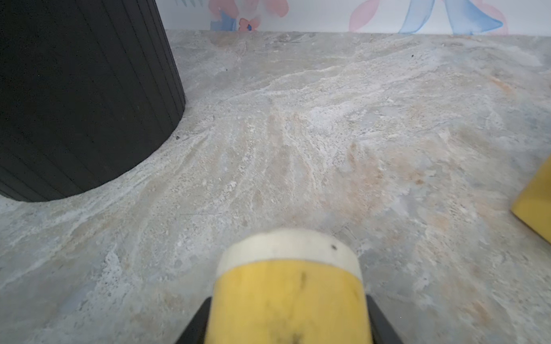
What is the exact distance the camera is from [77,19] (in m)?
0.159

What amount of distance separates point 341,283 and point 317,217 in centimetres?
10.5

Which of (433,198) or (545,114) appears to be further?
(545,114)

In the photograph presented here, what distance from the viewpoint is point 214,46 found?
0.365 m

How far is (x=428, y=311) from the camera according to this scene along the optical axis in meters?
0.137

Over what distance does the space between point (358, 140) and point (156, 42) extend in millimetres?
182

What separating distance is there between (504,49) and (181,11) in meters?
0.456

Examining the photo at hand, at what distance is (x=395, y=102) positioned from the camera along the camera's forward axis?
0.789 ft

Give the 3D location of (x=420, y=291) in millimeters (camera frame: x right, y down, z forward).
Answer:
(77, 59, 143)

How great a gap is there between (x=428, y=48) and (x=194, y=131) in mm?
271

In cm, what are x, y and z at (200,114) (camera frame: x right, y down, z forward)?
(-7.4, -5.3, 26.6)

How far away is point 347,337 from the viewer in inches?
2.63

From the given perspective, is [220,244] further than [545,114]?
No

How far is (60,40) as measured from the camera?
157mm

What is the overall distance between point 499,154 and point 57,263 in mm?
314

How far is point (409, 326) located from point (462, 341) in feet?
0.076

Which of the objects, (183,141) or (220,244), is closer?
(220,244)

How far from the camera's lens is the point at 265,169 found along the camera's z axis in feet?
0.691

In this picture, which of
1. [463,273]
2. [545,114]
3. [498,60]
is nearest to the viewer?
[463,273]

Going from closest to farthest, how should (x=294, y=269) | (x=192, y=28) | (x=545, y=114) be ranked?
1. (x=294, y=269)
2. (x=545, y=114)
3. (x=192, y=28)

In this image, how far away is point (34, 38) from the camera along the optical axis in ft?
0.487

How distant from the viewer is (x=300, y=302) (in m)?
0.067

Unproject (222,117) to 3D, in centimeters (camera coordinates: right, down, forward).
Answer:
(-5.1, -4.9, 25.9)
